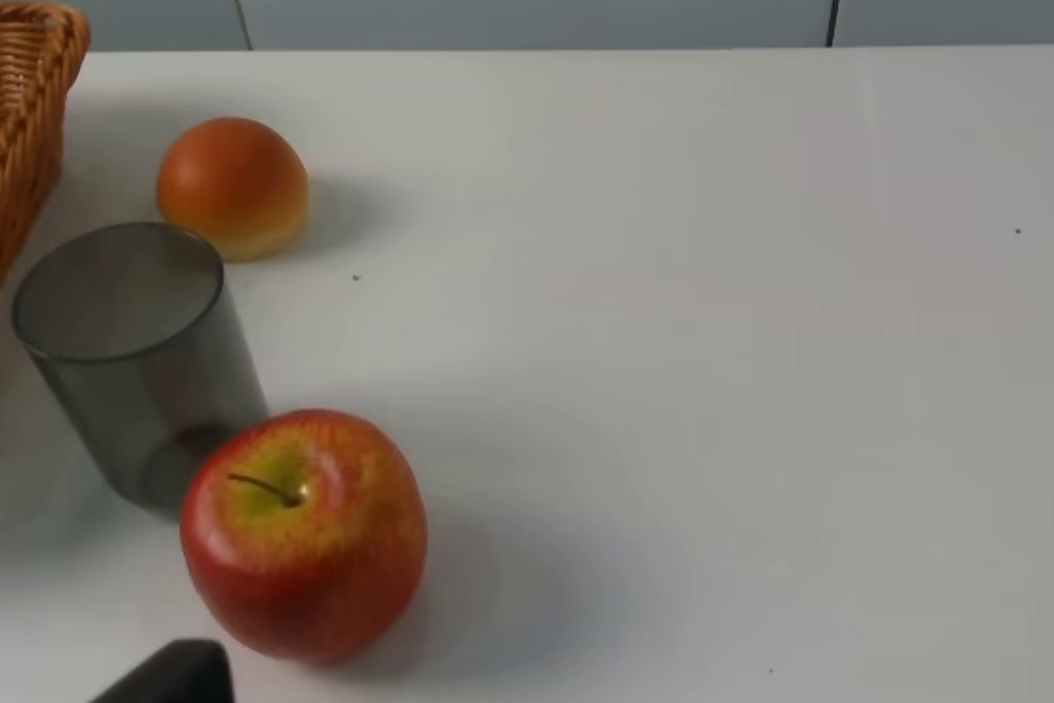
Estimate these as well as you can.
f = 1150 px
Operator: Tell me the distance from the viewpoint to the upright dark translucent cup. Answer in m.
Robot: Roughly 0.372 m
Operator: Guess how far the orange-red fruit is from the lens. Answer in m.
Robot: Roughly 0.516 m
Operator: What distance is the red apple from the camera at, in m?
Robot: Roughly 0.359 m
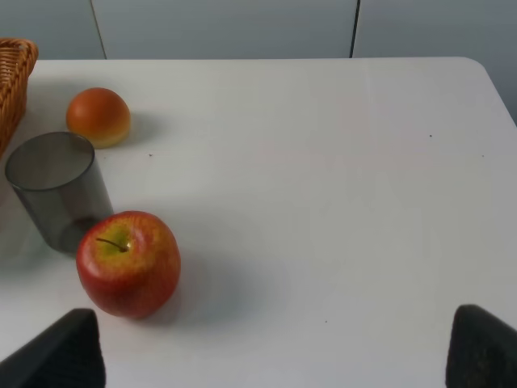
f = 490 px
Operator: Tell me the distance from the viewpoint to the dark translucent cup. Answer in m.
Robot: Roughly 0.375 m
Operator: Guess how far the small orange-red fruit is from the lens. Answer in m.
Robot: Roughly 0.517 m
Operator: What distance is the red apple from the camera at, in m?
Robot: Roughly 0.359 m
